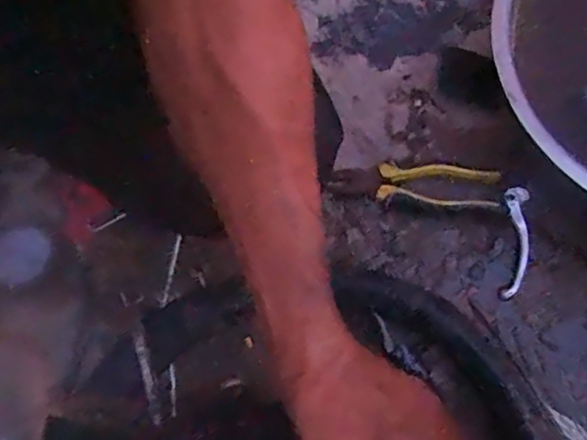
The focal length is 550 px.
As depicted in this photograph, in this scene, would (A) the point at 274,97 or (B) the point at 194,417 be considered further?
(B) the point at 194,417

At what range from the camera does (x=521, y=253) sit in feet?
1.745

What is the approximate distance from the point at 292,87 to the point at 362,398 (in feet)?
0.580

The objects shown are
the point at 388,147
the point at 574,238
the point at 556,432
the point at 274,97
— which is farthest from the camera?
the point at 388,147

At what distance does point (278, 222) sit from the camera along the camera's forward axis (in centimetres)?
30.6

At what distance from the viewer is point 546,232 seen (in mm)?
533

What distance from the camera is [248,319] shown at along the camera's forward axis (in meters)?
0.546

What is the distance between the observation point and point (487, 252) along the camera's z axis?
1.757 ft

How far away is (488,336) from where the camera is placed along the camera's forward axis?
516mm

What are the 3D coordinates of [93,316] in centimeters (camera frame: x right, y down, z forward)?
(-18.8, 9.1, 55.7)

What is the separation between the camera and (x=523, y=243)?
53.3 cm

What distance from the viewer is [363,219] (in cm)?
56.4

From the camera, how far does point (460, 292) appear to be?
53.3cm

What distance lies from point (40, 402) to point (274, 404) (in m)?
0.205

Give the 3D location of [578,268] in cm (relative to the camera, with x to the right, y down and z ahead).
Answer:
(29.1, 5.0, 52.8)

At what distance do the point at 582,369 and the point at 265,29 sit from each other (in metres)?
0.429

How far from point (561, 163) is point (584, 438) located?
0.253 m

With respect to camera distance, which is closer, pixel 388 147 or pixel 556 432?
pixel 556 432

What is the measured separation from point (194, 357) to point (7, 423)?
0.528 feet

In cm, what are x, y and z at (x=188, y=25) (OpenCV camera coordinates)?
(-5.3, -10.0, 28.7)

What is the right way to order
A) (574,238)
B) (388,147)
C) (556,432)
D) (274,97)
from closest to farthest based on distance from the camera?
(274,97) < (556,432) < (574,238) < (388,147)

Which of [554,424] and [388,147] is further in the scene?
[388,147]

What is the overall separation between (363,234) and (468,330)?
5.59 inches
